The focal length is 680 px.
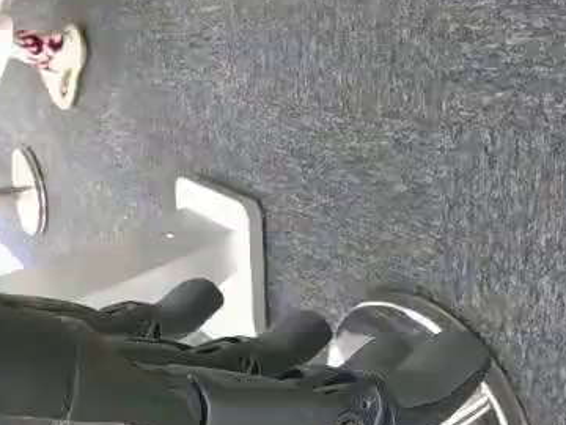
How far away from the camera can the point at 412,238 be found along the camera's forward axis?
924 millimetres

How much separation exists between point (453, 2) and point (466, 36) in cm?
4.4

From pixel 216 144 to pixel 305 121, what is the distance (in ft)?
1.03

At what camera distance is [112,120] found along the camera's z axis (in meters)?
1.80

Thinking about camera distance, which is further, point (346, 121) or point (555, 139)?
point (346, 121)

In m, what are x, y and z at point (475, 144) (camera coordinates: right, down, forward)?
(0.227, -0.081, 0.801)

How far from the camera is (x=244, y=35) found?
1.18 meters

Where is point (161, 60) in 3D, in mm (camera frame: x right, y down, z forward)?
(-268, -335, 1482)

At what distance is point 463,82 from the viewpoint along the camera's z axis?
798 mm

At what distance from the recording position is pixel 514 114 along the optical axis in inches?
29.46

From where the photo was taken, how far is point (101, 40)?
1.76 m

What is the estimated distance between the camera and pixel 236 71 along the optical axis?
1.23m

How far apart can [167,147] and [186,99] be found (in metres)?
0.16

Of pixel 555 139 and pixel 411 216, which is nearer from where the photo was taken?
pixel 555 139

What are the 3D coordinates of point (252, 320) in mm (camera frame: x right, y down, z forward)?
(-59, 206, 1322)

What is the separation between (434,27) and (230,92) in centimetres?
52.3

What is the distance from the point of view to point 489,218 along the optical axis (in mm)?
806

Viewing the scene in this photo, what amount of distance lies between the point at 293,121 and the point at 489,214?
40.7 cm

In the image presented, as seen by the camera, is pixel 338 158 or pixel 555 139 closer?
pixel 555 139

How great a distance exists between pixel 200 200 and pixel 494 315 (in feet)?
2.40

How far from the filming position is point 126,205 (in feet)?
6.00
